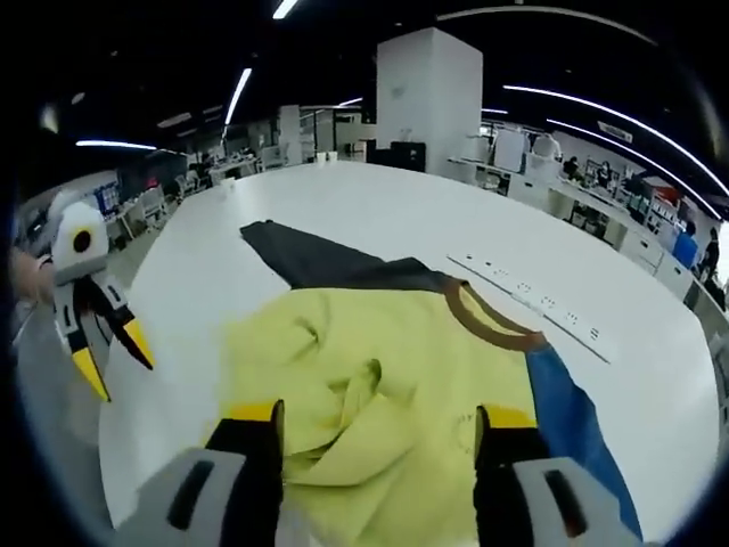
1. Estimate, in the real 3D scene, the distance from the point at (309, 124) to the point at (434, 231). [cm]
619.7 centimeters.
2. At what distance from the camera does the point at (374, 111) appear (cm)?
260.8 centimeters.
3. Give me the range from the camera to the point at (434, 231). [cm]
44.7 centimeters.
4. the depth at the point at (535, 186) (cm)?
159.8 centimeters.
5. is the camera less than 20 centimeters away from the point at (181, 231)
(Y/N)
N.
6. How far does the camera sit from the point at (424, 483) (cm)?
11.8 centimeters.
